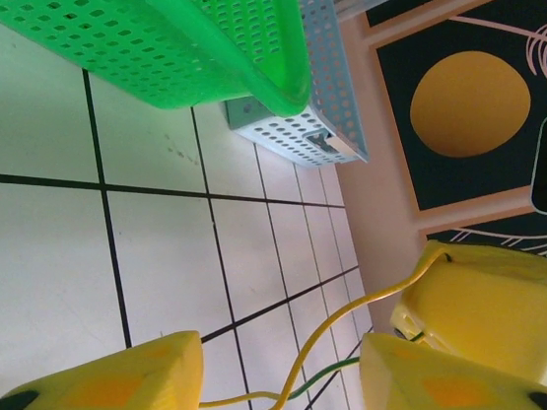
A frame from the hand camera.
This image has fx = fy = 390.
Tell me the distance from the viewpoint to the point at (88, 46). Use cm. 19.0 cm.
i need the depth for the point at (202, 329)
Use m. 0.257 m.
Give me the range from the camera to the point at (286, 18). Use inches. 11.1 in.
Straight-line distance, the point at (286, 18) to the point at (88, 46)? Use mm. 148 mm.
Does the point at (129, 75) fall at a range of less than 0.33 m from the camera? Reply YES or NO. YES.
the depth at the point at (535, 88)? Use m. 0.605 m.
